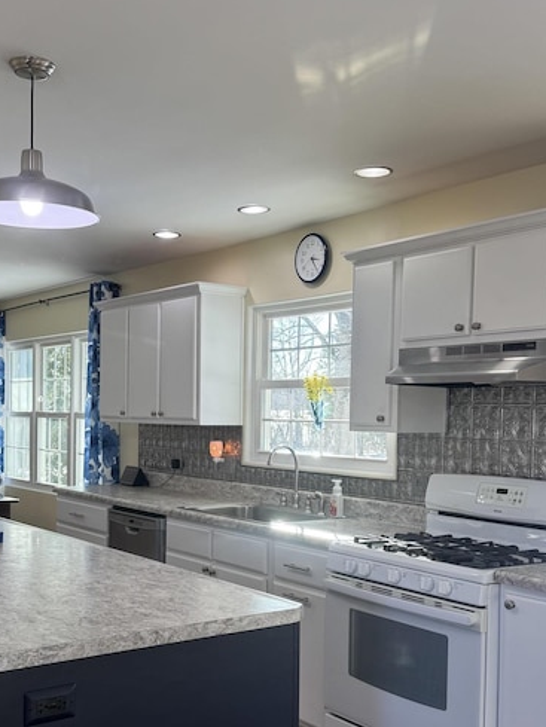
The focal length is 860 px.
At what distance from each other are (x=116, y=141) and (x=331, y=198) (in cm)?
120

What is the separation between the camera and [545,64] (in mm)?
2734

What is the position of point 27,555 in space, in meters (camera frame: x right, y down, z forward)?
(-0.85, 0.66, 2.88)

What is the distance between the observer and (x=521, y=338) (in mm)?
3293

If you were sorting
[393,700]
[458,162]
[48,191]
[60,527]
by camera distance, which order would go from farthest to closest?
[60,527] → [458,162] → [393,700] → [48,191]

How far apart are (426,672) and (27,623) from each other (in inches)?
65.1

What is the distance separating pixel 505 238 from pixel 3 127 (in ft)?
6.40

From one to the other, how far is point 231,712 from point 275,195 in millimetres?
2735

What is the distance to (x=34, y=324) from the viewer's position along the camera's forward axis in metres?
7.81

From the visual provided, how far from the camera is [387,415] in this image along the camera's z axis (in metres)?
3.85

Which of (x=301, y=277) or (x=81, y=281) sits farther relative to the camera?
(x=81, y=281)

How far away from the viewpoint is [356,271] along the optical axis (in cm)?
407

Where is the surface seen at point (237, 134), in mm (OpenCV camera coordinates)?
(-142, -877, 3384)

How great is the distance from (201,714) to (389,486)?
236cm

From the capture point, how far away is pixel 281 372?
5085mm

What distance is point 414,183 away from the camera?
4009 mm

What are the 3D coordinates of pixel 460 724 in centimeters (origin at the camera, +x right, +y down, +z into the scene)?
(64, 123, 288)

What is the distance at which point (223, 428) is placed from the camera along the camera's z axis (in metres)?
5.36

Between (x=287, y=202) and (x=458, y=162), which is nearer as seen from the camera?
(x=458, y=162)

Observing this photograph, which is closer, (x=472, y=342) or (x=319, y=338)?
(x=472, y=342)

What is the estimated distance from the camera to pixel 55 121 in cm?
323

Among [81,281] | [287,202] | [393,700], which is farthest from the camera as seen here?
[81,281]

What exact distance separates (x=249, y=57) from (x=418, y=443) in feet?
6.72
